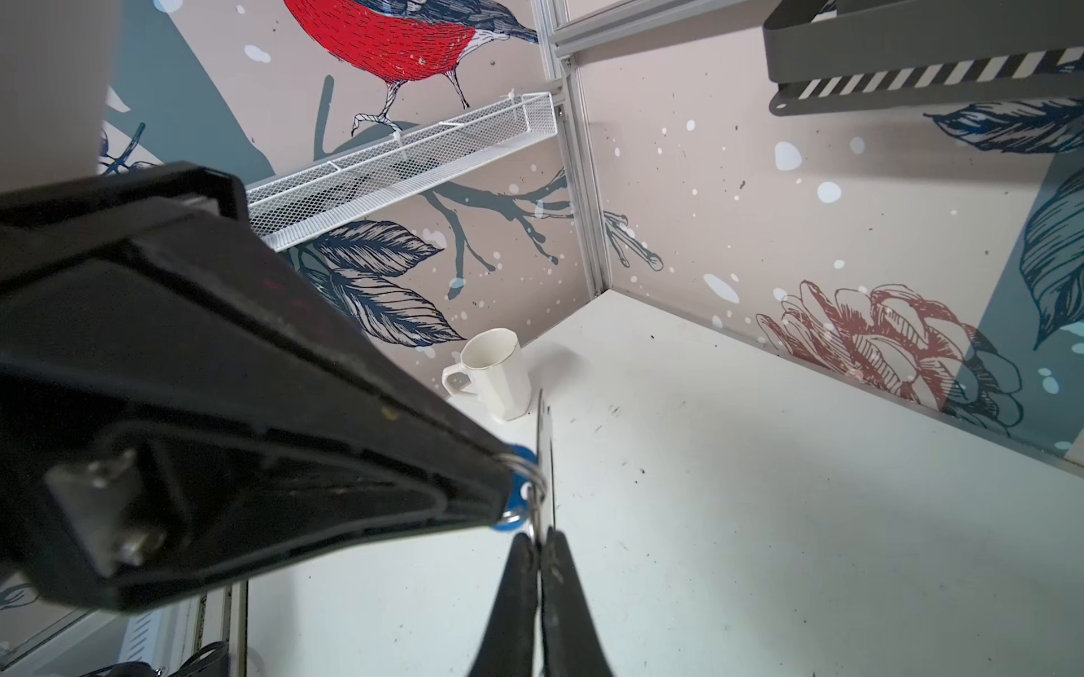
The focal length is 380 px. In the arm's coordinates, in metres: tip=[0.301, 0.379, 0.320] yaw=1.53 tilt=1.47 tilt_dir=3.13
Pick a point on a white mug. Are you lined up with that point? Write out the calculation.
White mug: pixel (495, 376)
Spot straight below the gripper: (536, 550)
Error right in the picture ≈ -0.107 m
Error up in the picture ≈ 0.347 m
Picture right, in the arm's axes = (cos(yaw), sin(yaw)) = (cos(1.53), sin(1.53)) = (0.041, 0.999)
Picture up, in the arm's axes = (-sin(yaw), cos(yaw)) = (-0.999, 0.041)
Move = error right * picture right + error up * picture up = -0.107 * (0.041, 0.999) + 0.347 * (-0.999, 0.041) = (-0.351, -0.093) m
Target = tip + move = (0.301, 0.379) + (-0.351, -0.093) = (-0.050, 0.286) m
Distance to move = sqrt((-0.351)^2 + (-0.093)^2) = 0.363 m
Lined up (within 0.02 m)? 0.363 >= 0.02, so no
